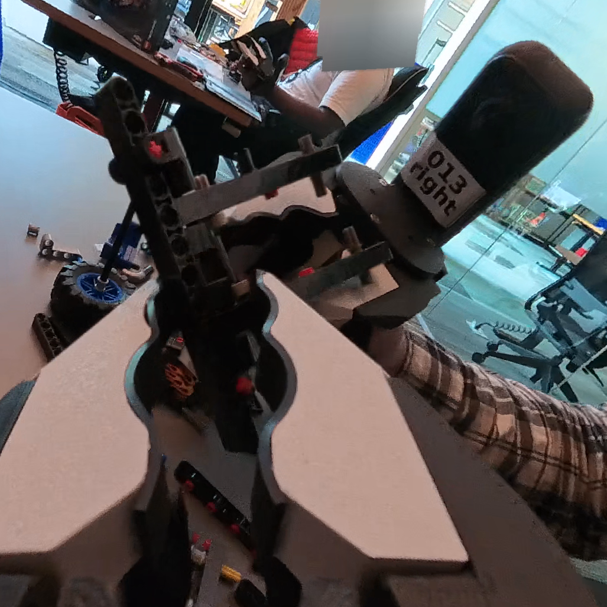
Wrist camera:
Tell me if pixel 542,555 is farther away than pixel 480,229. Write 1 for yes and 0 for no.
0

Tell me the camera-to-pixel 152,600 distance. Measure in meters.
about 0.18 m

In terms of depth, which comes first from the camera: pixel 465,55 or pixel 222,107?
pixel 222,107

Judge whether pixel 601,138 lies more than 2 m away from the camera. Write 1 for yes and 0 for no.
1

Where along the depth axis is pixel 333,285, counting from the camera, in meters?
about 0.19 m

